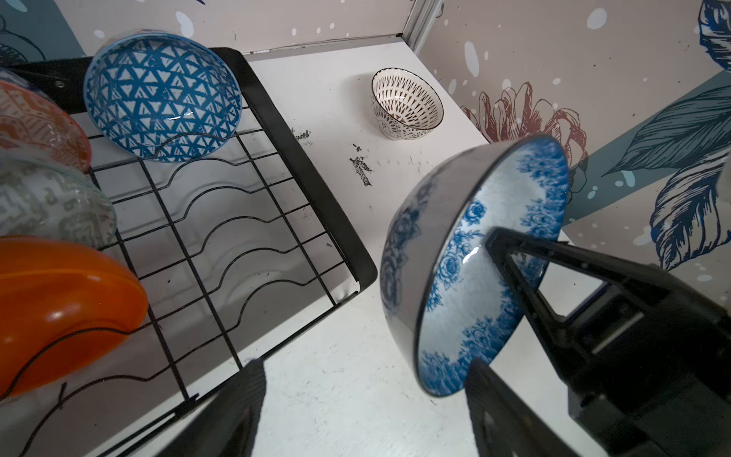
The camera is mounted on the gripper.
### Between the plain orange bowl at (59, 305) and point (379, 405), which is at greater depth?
Farther: point (379, 405)

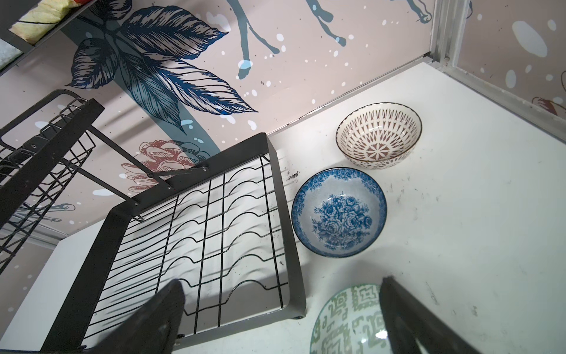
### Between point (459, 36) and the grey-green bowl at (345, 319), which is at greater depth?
Farther: point (459, 36)

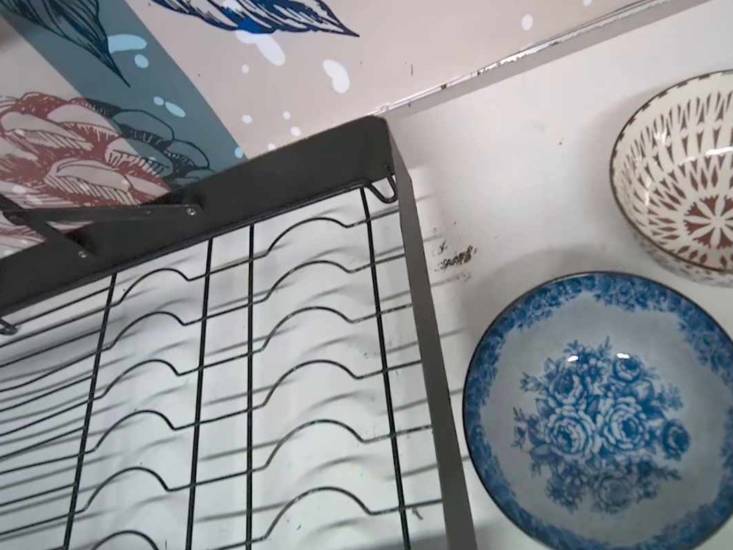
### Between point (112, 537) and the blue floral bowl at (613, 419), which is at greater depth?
Farther: point (112, 537)

